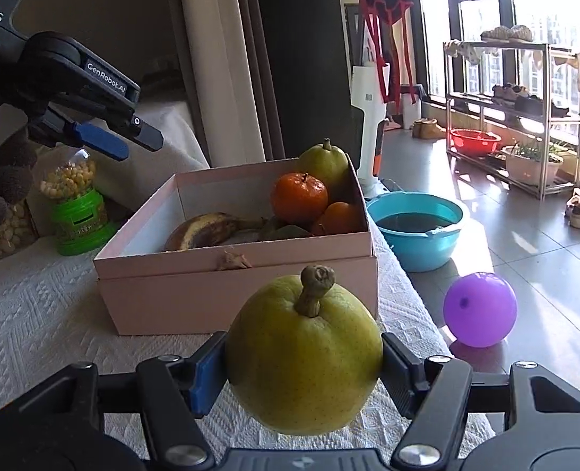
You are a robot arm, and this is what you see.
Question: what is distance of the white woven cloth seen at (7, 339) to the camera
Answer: Approx. 293 millimeters.

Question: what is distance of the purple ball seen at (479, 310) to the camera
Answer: Approx. 856 millimeters.

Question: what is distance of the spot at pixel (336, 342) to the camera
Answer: Approx. 105 millimeters.

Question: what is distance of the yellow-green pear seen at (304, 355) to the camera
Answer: Approx. 103 millimeters.

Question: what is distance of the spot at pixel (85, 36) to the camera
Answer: Approx. 1117 millimeters.

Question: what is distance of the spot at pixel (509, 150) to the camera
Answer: Approx. 1865 millimeters.

